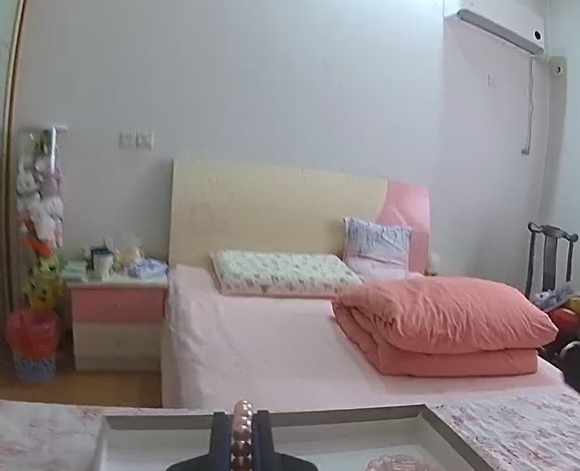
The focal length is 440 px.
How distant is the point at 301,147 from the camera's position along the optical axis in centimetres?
238.1

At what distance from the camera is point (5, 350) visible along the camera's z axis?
183.1 cm

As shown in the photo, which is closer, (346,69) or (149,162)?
(149,162)

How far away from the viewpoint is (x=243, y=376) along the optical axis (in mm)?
1158

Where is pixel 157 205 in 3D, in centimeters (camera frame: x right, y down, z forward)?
(-67.6, -17.0, 220.0)

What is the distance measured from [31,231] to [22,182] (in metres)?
0.246

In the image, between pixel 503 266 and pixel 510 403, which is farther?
pixel 503 266

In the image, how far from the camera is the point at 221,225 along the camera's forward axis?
2229 millimetres

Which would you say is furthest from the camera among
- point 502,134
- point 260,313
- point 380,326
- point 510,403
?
point 502,134

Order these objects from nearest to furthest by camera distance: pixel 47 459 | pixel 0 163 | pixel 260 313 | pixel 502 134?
pixel 47 459 < pixel 260 313 < pixel 0 163 < pixel 502 134

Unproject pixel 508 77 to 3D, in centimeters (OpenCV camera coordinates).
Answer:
(155.7, -118.0, 272.7)

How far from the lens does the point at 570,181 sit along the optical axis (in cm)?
267.8

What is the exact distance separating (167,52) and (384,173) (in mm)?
1381

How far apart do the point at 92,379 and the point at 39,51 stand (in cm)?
170.7

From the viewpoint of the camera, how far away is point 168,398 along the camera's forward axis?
1.383m

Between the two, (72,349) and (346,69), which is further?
(346,69)

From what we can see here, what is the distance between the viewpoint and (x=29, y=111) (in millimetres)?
1929

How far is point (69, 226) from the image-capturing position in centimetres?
207.5

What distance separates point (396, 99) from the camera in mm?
2502

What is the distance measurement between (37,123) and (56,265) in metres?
0.764

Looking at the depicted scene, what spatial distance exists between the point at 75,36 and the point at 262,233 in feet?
4.808

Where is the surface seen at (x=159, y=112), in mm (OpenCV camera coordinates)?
(-646, -650, 2137)

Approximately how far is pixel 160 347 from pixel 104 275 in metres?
0.430
